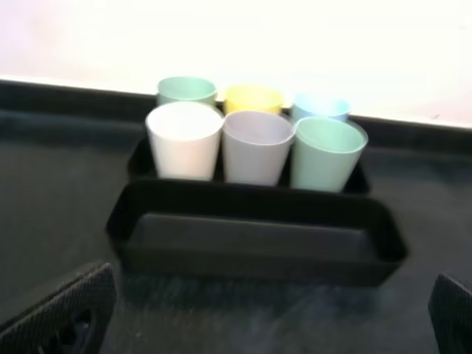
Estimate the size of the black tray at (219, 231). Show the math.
Physical size: about 26.4 cm
Opposite edges: (107, 223), (403, 241)
Size in pixels = sqrt((403 - 107)^2 + (241 - 223)^2) = 297 px
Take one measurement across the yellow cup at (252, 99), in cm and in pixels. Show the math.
Physical size: about 7.2 cm
Opposite edges: (225, 99), (282, 99)
Size in pixels = 282 - 225 = 57 px
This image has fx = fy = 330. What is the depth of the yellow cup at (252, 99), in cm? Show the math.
Depth = focal length * physical size / size in pixels = 330 * 7.2 / 57 = 41.7 cm
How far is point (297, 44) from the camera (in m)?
0.434
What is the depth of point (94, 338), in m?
0.087
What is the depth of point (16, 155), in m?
0.412
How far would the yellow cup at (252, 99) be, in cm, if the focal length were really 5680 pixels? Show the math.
Depth = focal length * physical size / size in pixels = 5680 * 7.2 / 57 = 717.5 cm
